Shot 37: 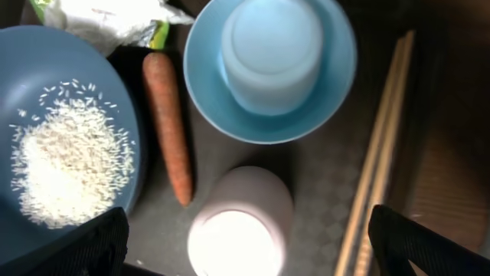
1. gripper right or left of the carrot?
right
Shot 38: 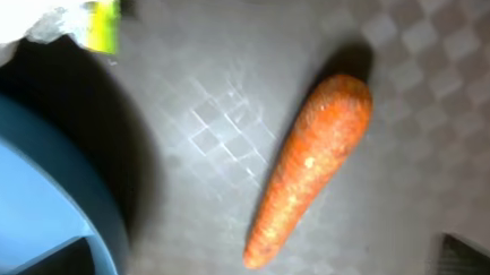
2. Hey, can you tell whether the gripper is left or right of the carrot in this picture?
left
